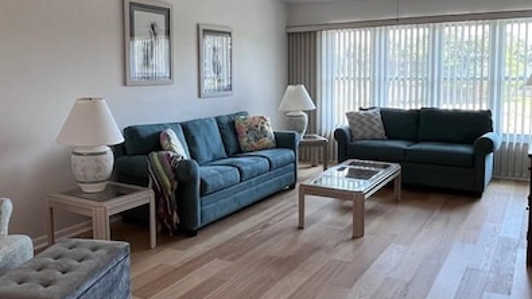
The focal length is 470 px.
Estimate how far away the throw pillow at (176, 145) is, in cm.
422.3
